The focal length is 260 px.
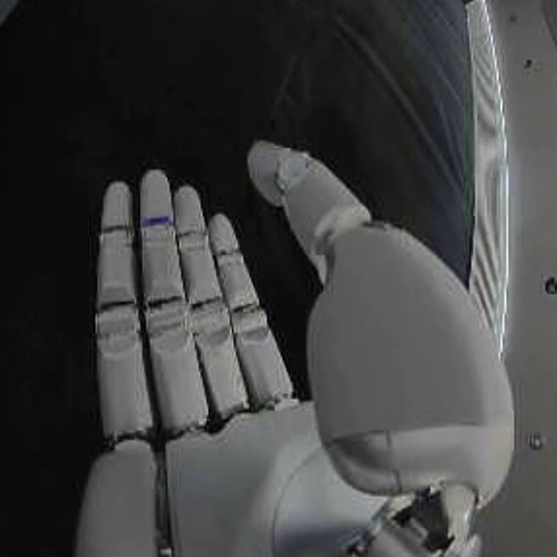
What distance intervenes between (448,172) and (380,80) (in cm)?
67.2

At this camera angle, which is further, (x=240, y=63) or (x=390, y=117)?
(x=390, y=117)

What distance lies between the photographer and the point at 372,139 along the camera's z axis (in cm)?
91.5

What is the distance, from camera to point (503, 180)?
1.365m

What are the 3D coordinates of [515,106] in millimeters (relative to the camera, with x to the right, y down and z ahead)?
(1784, -1021, 1293)

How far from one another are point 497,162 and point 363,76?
1333mm

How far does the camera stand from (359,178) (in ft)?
2.891

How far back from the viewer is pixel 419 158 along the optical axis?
1092mm

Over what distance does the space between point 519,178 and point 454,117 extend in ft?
1.907

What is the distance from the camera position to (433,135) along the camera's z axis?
3.843 feet

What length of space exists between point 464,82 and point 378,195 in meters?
1.544

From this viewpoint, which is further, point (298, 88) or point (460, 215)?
point (460, 215)

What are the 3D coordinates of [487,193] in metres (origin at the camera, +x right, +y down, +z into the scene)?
(1.453, -0.453, 1.420)

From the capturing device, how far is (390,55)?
979 mm

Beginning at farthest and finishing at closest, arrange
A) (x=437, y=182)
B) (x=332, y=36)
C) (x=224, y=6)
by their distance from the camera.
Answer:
1. (x=437, y=182)
2. (x=332, y=36)
3. (x=224, y=6)

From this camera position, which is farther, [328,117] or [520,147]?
[520,147]

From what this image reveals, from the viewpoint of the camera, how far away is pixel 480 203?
145.5 cm

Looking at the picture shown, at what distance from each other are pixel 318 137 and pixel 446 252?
3.100ft

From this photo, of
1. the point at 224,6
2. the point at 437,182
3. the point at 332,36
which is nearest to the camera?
the point at 224,6

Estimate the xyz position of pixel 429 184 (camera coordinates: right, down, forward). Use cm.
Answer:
(75.6, -37.3, 114.2)

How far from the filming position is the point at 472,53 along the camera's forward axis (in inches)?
64.61

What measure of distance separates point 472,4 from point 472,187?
1932 mm

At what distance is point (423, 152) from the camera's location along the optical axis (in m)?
1.113
